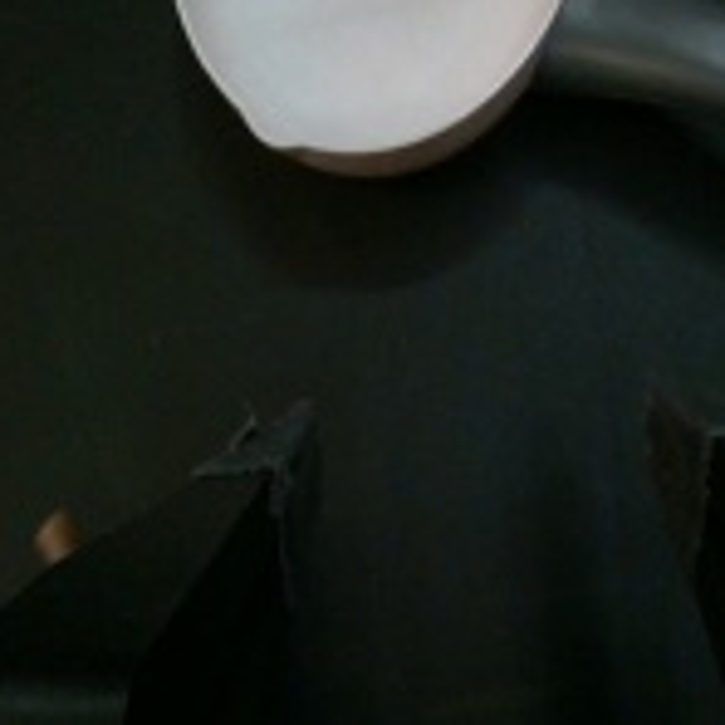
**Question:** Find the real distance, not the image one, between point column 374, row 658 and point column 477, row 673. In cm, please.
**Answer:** 2.7 centimeters

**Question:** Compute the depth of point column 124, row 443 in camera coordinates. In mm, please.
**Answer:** 224 millimeters

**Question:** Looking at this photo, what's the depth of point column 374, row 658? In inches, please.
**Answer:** 7.9 inches

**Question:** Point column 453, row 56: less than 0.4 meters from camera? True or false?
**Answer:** true

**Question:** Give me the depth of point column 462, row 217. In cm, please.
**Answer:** 21.6 centimeters

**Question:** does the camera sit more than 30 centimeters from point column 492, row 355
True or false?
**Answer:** false

